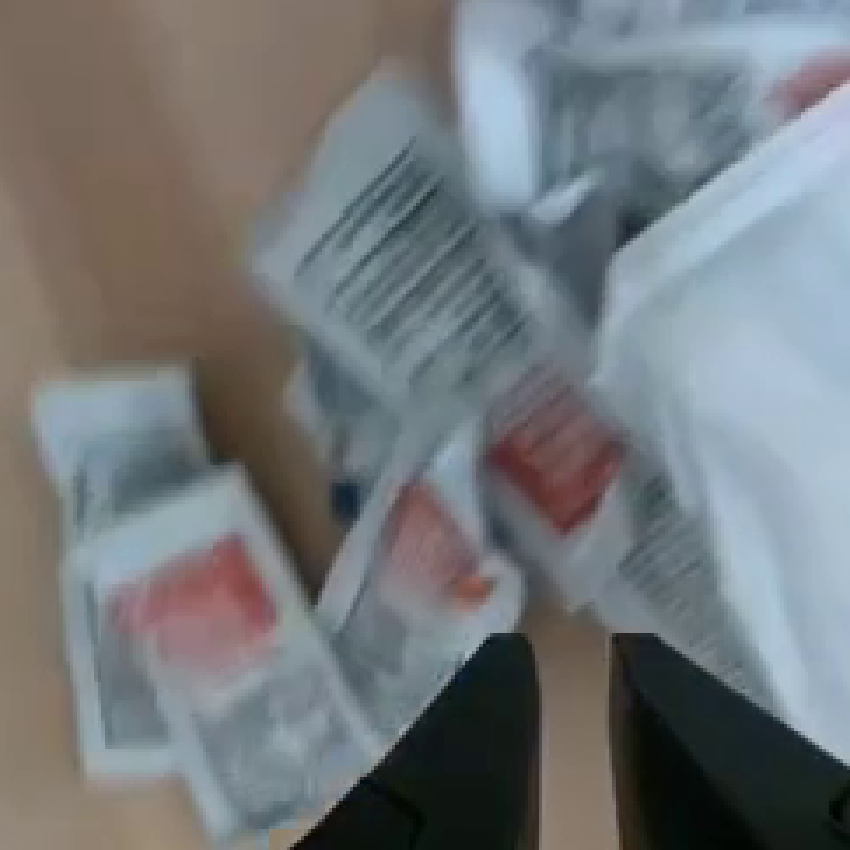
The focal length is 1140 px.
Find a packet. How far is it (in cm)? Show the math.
Location: (187, 571)
Endpoints: (157, 695), (314, 617)
Size in the image = sqrt((314 - 157)^2 + (695 - 617)^2) = 175 px
True size ≈ 2.6 cm
Depth = focal length * true size / size in the image = 1140 * 2.6 / 175 = 16.9 cm
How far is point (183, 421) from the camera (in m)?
0.164
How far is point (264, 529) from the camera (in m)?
0.162
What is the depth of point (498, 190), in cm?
12.4
